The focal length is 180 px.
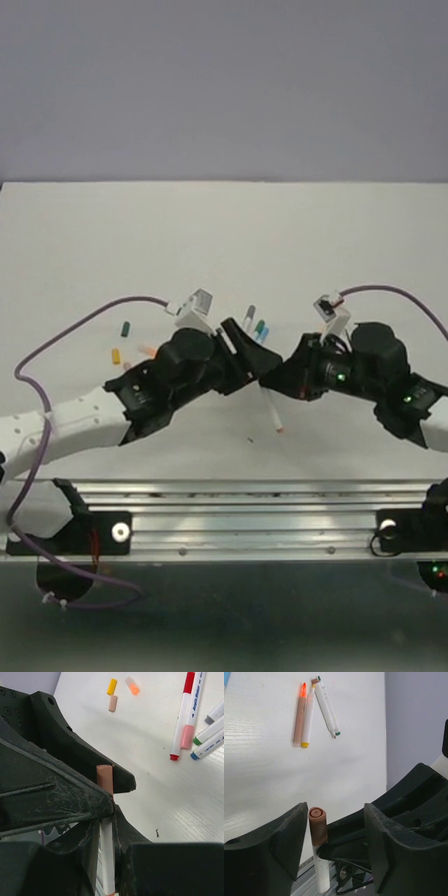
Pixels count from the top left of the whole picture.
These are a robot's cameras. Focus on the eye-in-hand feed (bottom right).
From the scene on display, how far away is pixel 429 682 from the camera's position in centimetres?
56.4

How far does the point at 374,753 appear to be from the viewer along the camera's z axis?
0.544 m

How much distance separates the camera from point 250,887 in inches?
2.61

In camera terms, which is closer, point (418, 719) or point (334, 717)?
point (334, 717)

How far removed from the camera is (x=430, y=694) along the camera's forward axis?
0.569m

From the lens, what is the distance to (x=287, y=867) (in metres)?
0.100

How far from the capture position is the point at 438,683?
551 millimetres

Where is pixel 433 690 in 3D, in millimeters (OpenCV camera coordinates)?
(307, -293, 561)

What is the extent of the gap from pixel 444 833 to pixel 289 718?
0.257 meters

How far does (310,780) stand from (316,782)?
0.66 inches

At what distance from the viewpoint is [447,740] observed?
161mm

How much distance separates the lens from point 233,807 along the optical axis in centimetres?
22.4

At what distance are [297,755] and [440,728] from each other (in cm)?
49.5

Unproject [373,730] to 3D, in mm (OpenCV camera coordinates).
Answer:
(110, -156, 531)

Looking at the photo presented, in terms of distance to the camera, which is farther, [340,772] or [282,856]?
[340,772]

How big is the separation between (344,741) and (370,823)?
315mm

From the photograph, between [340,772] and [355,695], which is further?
[355,695]
